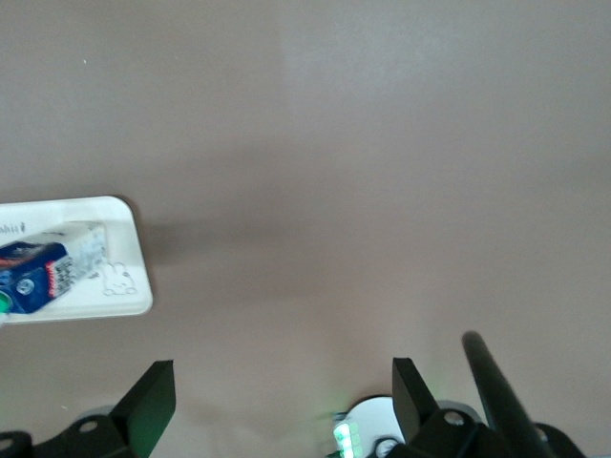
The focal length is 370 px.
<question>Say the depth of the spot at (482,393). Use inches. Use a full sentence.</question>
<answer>Measured from the camera, the spot at (482,393) is 6.7 inches away.</answer>
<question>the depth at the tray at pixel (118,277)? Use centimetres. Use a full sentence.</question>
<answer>The tray at pixel (118,277) appears at a camera distance of 64.8 centimetres.</answer>
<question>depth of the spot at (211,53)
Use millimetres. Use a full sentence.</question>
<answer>Seen from the camera, the spot at (211,53) lies at a depth of 530 millimetres.</answer>
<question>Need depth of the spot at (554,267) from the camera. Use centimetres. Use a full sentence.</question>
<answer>The camera sees the spot at (554,267) at a depth of 64.1 centimetres.</answer>
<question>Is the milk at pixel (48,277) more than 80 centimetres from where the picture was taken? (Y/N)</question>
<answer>N</answer>
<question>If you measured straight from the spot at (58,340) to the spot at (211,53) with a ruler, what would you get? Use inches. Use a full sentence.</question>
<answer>The distance from the spot at (58,340) to the spot at (211,53) is 23.5 inches.</answer>
